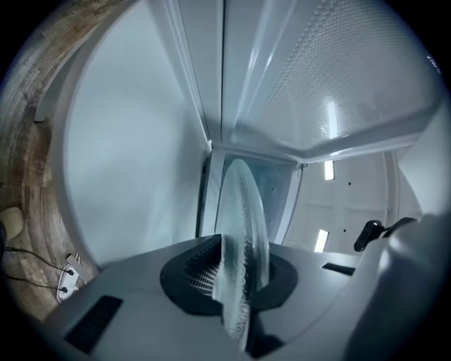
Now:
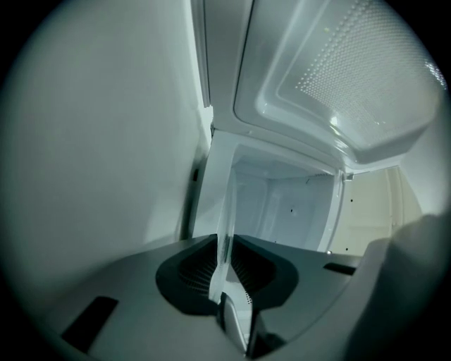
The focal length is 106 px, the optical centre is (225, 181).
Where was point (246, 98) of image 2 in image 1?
[225, 138]
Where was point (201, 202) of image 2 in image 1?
[209, 184]
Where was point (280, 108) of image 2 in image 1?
[243, 138]
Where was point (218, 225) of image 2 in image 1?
[218, 195]
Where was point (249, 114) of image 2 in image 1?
[229, 142]
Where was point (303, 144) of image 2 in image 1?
[261, 151]
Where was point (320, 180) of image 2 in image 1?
[286, 168]
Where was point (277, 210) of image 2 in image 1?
[264, 190]
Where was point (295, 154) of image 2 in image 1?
[259, 155]
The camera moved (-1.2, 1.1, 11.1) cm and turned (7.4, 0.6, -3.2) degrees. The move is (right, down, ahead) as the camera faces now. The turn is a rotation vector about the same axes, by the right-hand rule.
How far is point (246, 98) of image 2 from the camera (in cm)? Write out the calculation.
Same point in image 1: (225, 138)
Lens distortion: too large to triangulate
Estimated depth ≈ 6.3 cm
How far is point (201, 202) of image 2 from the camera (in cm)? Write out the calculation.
Same point in image 1: (209, 184)
Lens distortion: small
Corrected for the turn = (209, 184) rotated by (-7.4, -0.6, 3.2) degrees = (207, 197)
Disparity in x = 207 - 201 = 6 px, too small to triangulate
Estimated depth ≈ 11.7 cm
